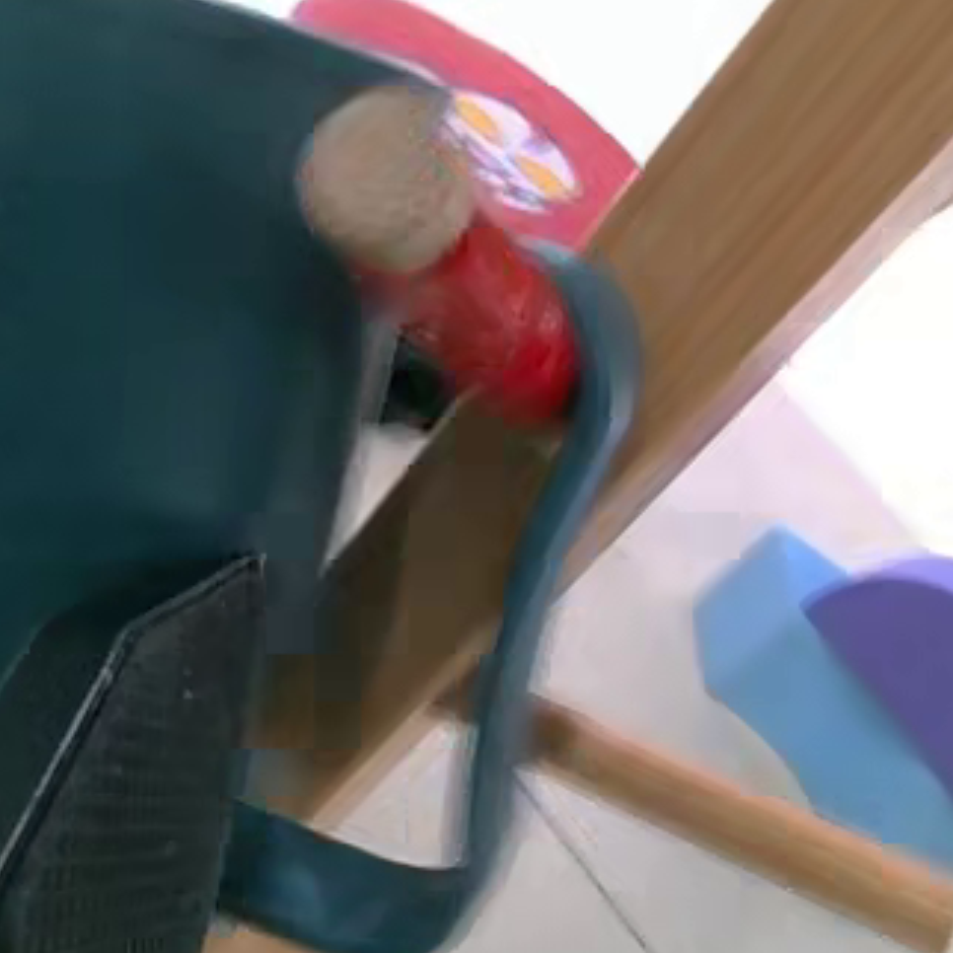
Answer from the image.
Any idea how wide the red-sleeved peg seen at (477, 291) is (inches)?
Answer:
~0.4 inches
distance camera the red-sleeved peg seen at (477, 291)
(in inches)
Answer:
~3.4 inches
